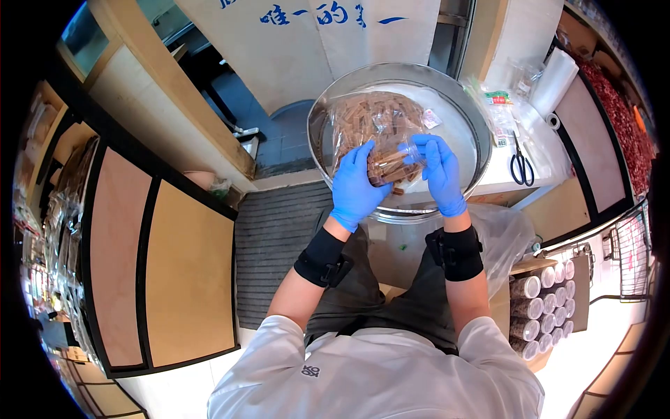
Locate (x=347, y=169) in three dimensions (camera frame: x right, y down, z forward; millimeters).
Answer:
(14, -68, 374)

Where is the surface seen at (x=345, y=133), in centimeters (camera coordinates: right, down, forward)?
(1.4, -15.6, 43.0)

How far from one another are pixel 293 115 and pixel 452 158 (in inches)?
43.13

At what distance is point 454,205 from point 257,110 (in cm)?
141.1

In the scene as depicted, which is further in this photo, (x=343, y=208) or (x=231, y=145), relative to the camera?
(x=231, y=145)

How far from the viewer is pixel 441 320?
42.1 centimetres

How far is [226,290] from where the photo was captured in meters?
0.917

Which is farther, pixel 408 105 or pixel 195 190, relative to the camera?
pixel 195 190

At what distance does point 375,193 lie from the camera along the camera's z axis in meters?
0.383

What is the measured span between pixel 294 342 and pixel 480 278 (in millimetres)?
351

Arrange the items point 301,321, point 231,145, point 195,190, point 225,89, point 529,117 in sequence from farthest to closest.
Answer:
point 225,89 > point 231,145 > point 195,190 > point 529,117 > point 301,321

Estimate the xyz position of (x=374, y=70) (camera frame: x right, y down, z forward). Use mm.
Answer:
(103, -402, 530)

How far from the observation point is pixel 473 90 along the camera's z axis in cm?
42.4

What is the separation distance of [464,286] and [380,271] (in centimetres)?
67.1

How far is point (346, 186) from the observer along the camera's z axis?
37.4 centimetres

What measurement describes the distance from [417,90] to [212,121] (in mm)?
795

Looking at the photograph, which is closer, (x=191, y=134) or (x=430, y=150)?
(x=430, y=150)

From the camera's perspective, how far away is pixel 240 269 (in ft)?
3.432

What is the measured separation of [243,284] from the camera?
1020 millimetres

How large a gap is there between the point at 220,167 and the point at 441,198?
96.0 centimetres

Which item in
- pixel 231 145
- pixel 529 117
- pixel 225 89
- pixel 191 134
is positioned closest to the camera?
pixel 529 117

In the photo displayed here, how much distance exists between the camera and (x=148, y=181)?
1.758 feet

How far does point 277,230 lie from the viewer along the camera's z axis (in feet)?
3.535
